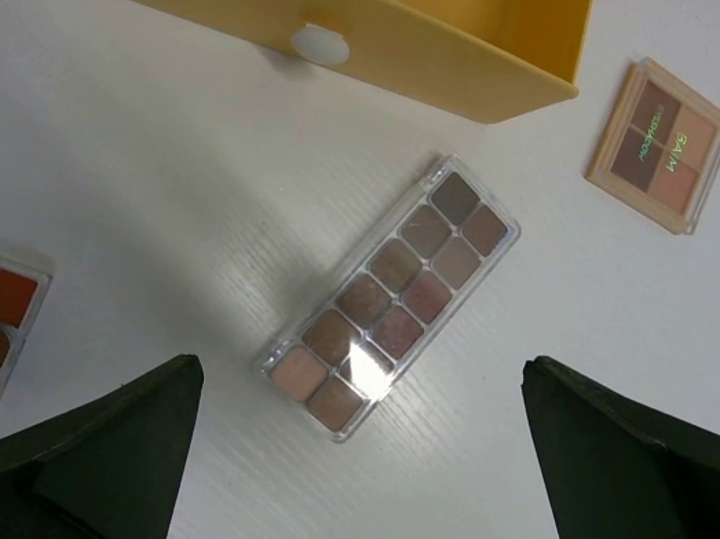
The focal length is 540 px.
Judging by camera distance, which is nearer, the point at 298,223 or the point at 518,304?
the point at 298,223

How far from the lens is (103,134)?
21.1 centimetres

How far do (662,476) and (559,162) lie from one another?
21.4cm

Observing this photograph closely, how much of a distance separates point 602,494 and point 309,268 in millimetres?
157

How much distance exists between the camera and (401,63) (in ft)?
0.70

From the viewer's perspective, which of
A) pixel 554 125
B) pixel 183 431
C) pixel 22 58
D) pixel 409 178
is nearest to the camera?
pixel 183 431

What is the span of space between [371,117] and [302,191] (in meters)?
0.05

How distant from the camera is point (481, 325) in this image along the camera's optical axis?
25.8cm

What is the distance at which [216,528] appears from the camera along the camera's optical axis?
225 millimetres

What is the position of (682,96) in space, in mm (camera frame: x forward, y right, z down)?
(284, 170, -91)

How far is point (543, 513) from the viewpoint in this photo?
0.887 ft

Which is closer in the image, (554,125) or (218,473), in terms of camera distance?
(218,473)

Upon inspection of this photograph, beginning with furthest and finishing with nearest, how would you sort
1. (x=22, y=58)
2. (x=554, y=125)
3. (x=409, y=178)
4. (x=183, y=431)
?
1. (x=554, y=125)
2. (x=409, y=178)
3. (x=22, y=58)
4. (x=183, y=431)

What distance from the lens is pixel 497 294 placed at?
0.852ft

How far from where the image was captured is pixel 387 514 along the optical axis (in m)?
0.25

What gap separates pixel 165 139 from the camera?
8.55 inches

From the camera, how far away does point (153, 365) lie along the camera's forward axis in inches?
8.55

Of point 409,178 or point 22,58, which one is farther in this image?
point 409,178

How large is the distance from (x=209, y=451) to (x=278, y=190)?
11.3cm

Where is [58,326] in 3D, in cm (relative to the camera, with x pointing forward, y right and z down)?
(20.7, -11.5, 2.2)

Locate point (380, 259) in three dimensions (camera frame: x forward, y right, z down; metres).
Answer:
(0.241, 0.009, -0.004)

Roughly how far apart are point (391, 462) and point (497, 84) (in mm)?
169

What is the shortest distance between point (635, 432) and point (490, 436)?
0.595ft
